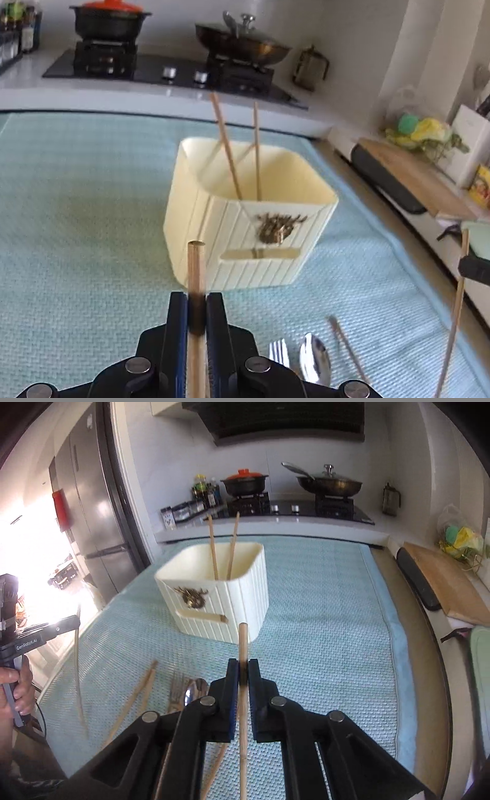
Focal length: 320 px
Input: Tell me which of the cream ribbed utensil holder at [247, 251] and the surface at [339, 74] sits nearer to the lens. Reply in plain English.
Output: The cream ribbed utensil holder at [247, 251] is nearer the lens.
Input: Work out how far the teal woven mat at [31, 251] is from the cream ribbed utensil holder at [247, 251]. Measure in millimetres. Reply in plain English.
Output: Estimated: 244mm.
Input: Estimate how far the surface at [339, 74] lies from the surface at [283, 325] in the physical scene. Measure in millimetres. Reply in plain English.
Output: I get 1098mm.
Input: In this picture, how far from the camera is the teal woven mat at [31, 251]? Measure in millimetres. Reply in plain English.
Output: Approximately 300mm.
